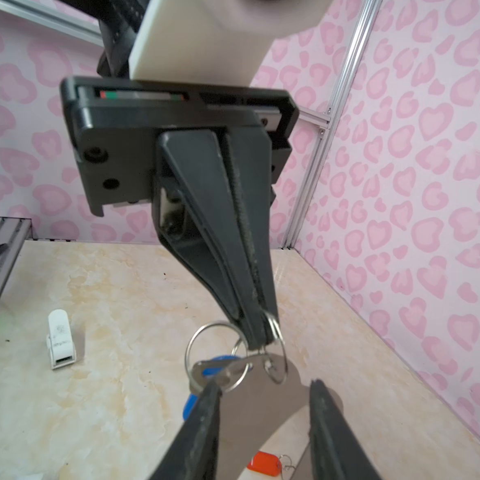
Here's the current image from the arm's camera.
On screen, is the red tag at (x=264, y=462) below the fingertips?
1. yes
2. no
1
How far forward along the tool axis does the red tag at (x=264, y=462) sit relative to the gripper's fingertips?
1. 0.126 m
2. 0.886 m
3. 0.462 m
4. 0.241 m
1
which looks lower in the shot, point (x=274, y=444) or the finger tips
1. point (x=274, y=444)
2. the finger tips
1
